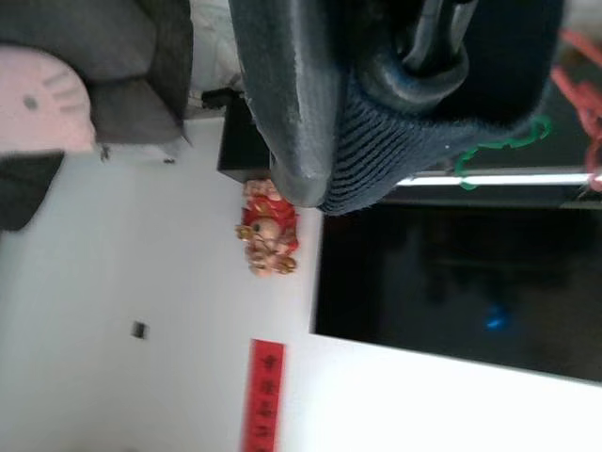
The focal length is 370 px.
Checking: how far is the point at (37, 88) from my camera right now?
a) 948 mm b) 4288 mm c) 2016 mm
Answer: a
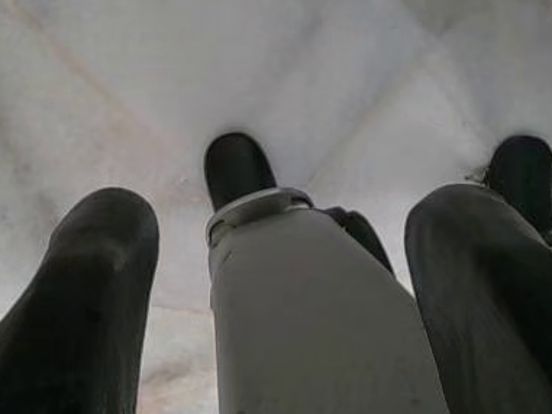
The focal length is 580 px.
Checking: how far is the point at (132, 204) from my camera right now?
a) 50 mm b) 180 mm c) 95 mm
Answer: c
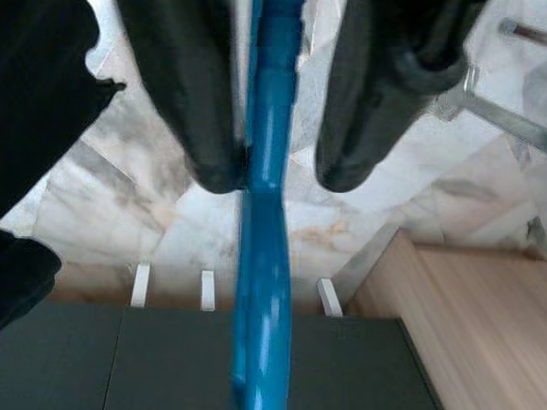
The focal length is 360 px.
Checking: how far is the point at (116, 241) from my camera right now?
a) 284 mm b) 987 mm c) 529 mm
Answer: b
